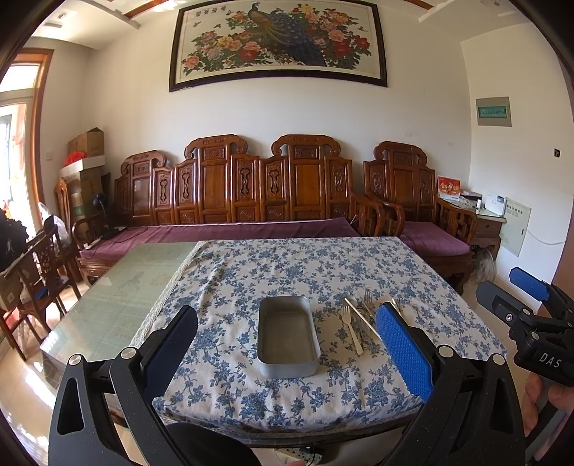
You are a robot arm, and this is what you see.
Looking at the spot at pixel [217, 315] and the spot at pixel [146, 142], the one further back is the spot at pixel [146, 142].
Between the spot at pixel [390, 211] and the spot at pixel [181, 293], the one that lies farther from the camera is the spot at pixel [390, 211].
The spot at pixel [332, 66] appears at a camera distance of 1.30 m.
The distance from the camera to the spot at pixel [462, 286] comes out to 1.24 m.
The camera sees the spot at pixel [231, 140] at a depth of 1.52 m.
